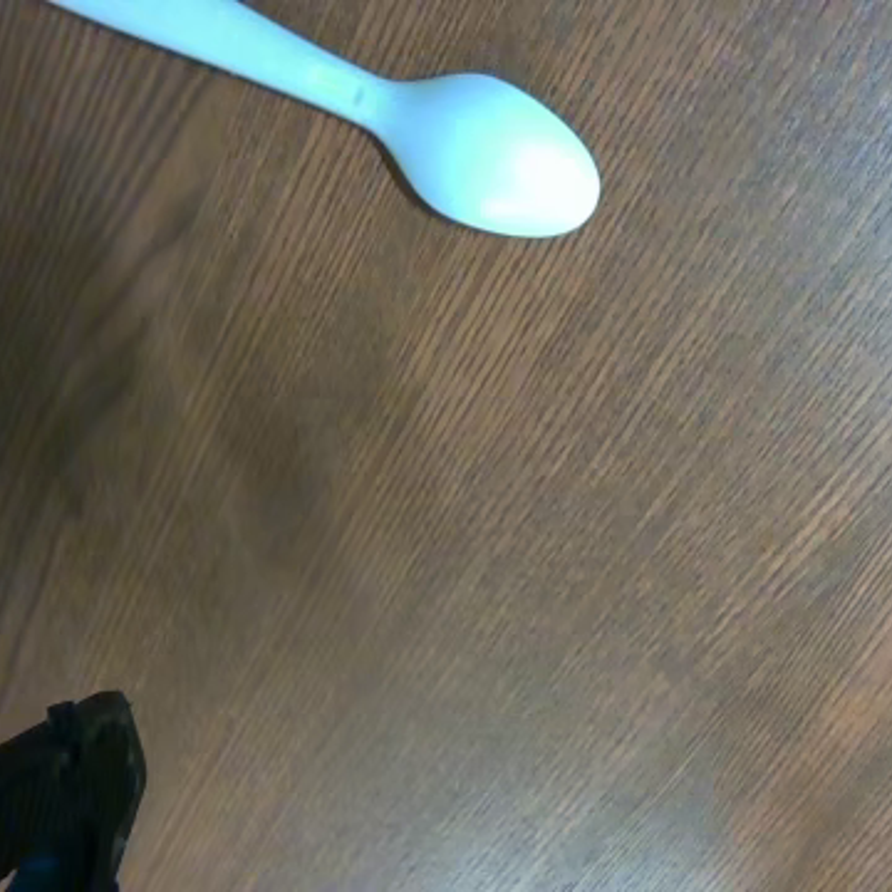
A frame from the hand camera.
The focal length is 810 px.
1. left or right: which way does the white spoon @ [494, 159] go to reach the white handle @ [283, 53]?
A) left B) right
A
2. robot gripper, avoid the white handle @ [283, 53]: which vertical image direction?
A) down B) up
A
